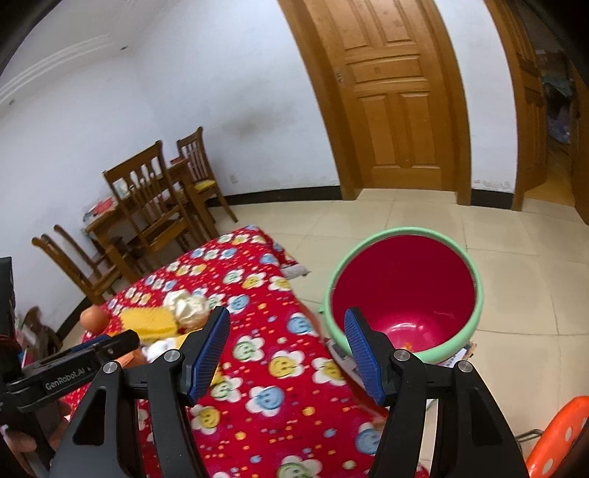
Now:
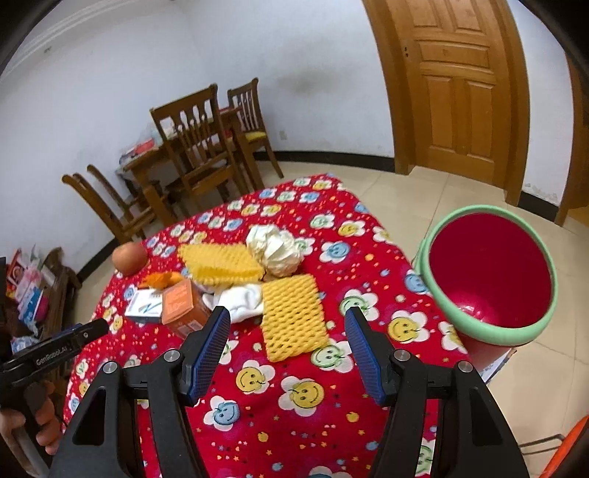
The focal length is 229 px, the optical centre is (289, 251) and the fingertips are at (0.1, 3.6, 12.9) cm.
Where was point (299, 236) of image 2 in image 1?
[213, 292]
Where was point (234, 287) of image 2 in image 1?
[158, 341]
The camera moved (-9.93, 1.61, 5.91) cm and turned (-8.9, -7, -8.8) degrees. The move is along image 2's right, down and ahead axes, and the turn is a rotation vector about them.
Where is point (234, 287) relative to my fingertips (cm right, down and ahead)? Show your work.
Match in image 1: (158, 341)
Lens distortion: too large to triangulate
Depth by eye ≈ 22.4 cm
Right of the camera = (x - centre x) * depth / focal length = (234 - 289) * 22.4 / 229 = -5.4 cm
Down from the camera = (y - centre y) * depth / focal length = (287 - 251) * 22.4 / 229 = 3.5 cm
Offset = (right, down, depth) - fingertips = (-5.4, 3.5, 22.4) - (0.1, 3.6, 12.9) = (-5.5, -0.1, 9.5) cm
Between the fingers? no
